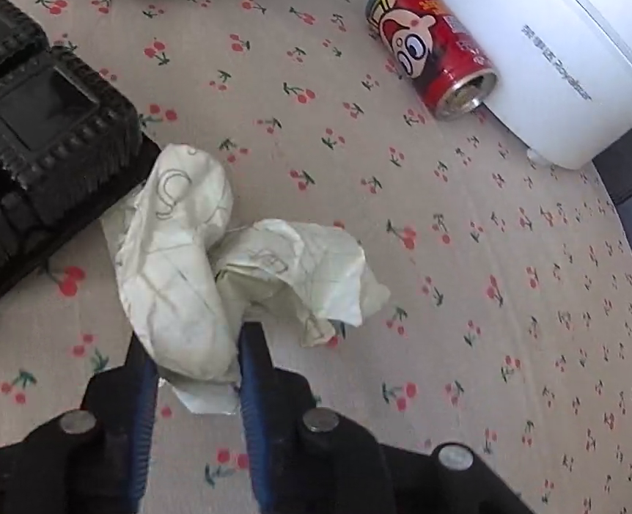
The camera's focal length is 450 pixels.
- distance from camera to the point at <53, 193>? (Unit: cm) Round it.
- approximately 12 centimetres
- Need depth of the point at <44, 298> from the camera. (Unit: cm) Round it.
- approximately 14 centimetres
- depth check: the point at <136, 147> vs the point at <285, 509>, which is farther
- the point at <136, 147>
- What's nearer the camera in this picture, the point at <321, 428> or the point at <516, 407>?
- the point at <321, 428>
- Depth estimate for the point at <426, 350>, please. (Unit: cm) Round it.
- approximately 19 centimetres
